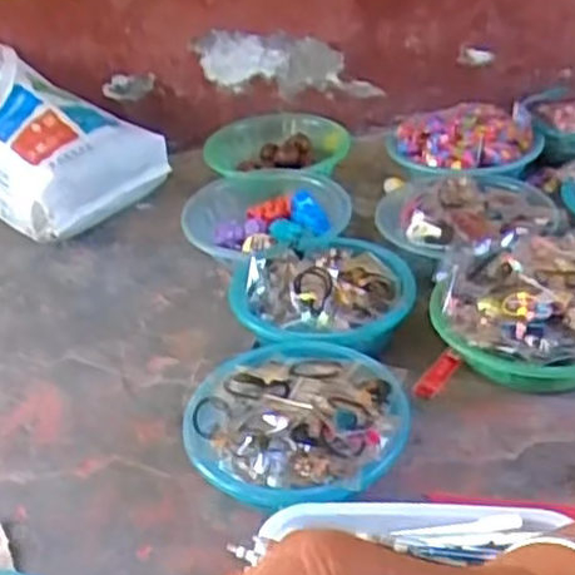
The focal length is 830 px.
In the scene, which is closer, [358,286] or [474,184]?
[358,286]

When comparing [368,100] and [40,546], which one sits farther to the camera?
[368,100]

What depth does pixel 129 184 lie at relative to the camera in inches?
54.76

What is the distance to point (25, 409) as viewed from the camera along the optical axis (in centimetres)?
100.7

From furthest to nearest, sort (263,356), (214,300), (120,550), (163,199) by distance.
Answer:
(163,199)
(214,300)
(263,356)
(120,550)

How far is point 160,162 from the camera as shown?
56.21 inches

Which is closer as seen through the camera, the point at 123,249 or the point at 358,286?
the point at 358,286

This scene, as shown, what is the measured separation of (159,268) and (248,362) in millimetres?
388

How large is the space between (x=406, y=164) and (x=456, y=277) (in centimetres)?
39.6

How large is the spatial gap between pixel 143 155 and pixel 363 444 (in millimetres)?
792

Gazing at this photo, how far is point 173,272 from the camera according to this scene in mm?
1258

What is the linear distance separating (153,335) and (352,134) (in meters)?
0.687

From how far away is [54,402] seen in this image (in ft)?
3.336

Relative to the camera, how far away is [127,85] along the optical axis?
5.166ft

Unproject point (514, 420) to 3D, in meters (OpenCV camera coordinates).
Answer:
(0.253, 0.148, 0.930)

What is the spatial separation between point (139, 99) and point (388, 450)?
1.014 m

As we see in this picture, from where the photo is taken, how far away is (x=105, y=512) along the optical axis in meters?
0.867

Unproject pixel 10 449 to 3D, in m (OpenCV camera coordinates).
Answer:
(-0.322, 0.188, 0.956)

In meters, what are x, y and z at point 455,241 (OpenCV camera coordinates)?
(0.226, -0.062, 1.130)

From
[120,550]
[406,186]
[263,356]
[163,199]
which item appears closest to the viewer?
[120,550]

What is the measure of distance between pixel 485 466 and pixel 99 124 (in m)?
0.888

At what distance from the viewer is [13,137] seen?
1.363 m

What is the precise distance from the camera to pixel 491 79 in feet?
5.260
